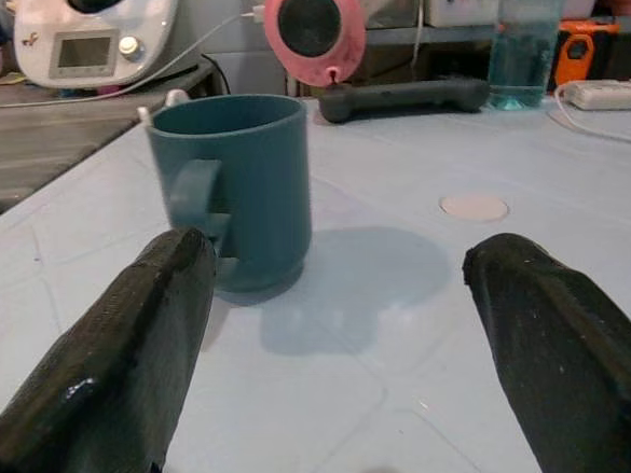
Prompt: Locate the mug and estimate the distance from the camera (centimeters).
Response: column 238, row 189, 19.4 cm

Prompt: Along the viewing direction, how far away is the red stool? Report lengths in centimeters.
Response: I can't spot any red stool.

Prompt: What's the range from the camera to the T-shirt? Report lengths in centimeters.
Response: No T-shirt in view, so I can't say.

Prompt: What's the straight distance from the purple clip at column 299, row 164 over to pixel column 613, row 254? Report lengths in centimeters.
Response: There isn't a purple clip in this view.

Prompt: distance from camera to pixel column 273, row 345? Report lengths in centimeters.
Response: about 20.1 cm

